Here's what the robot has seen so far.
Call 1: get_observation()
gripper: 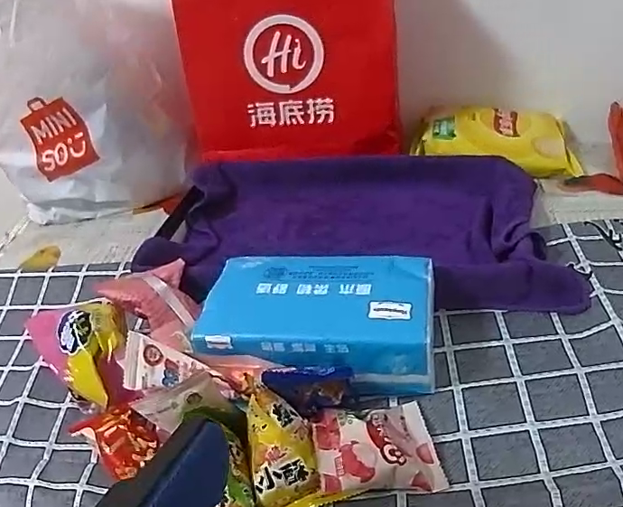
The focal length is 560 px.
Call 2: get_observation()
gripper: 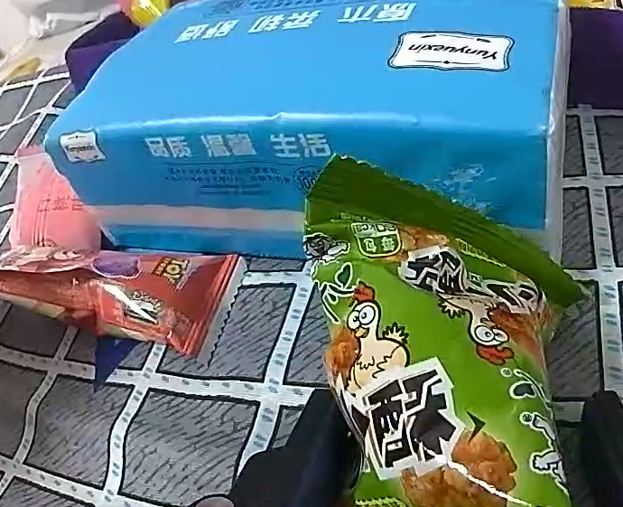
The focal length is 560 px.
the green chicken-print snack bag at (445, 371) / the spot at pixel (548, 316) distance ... 4.0 centimetres
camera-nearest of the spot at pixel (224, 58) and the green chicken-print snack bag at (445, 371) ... the green chicken-print snack bag at (445, 371)
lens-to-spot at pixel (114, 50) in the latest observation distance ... 25.5 centimetres
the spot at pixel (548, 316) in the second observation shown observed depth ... 11.6 centimetres
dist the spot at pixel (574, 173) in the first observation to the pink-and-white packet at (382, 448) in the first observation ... 40.5 centimetres
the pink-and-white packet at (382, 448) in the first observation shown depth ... 29.7 centimetres
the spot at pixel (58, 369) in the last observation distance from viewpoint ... 17.2 centimetres
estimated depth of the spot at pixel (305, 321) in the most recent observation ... 15.3 centimetres
